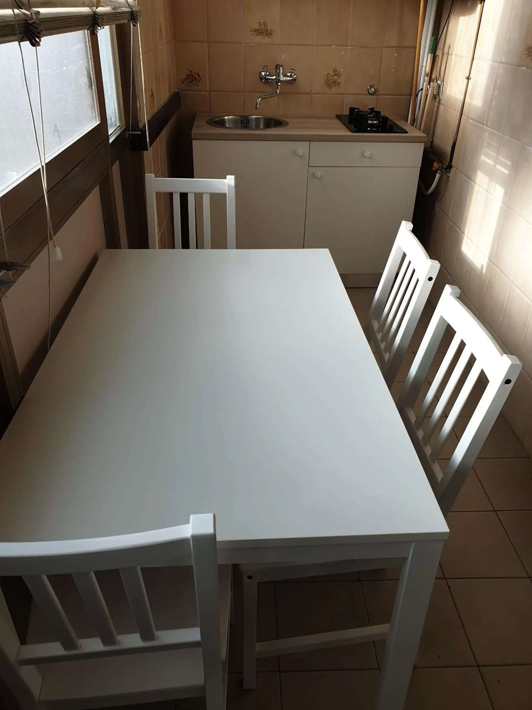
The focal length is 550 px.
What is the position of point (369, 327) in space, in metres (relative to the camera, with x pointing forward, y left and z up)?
(1.88, -0.35, 0.09)

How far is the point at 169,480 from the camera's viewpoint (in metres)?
0.98

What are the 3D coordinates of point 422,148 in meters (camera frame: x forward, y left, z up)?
(2.97, -0.84, 1.11)

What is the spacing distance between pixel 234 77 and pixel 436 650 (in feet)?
9.93

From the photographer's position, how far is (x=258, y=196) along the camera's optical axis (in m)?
3.06

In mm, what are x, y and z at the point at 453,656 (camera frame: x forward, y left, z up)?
(1449, -491, -786)

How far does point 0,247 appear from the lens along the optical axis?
1.03m

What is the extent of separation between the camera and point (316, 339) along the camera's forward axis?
1.41 meters

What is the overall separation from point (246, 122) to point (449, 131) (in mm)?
1173

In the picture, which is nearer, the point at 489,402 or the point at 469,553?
the point at 489,402

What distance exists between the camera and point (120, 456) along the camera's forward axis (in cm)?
104

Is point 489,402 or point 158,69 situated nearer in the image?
point 489,402

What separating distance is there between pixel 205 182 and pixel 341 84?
5.41ft

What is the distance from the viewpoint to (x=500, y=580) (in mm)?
1645

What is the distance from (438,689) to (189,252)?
4.85 feet

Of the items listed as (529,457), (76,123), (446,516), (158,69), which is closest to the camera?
(446,516)

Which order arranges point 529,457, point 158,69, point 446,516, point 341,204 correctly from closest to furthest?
point 446,516
point 529,457
point 158,69
point 341,204

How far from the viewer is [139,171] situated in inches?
89.4

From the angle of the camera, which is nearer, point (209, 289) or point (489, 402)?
point (489, 402)

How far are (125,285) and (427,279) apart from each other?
2.89ft

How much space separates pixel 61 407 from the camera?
1.16 metres

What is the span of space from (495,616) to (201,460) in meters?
1.07

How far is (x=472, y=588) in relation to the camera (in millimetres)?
1620
